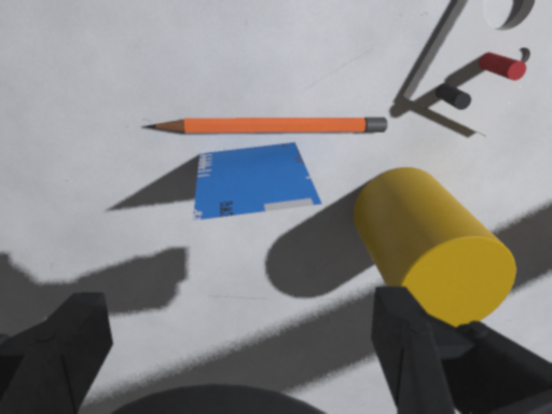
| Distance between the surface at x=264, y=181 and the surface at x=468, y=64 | 0.11 m |
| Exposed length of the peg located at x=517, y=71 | 0.02 m |
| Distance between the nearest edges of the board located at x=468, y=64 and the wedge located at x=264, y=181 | 0.06 m |
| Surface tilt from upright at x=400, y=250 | 0 deg |
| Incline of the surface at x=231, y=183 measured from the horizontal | 90 deg |
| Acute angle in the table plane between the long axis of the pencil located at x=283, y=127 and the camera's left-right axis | 2 deg |
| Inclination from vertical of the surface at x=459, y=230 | 0 deg |
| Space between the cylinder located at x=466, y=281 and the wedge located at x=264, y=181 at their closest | 0.04 m |
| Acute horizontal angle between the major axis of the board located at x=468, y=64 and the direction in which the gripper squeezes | 65 deg |
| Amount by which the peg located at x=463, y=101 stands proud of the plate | 0.02 m |
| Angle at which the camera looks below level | 61 deg |
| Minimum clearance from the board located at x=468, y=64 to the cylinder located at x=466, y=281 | 0.03 m |
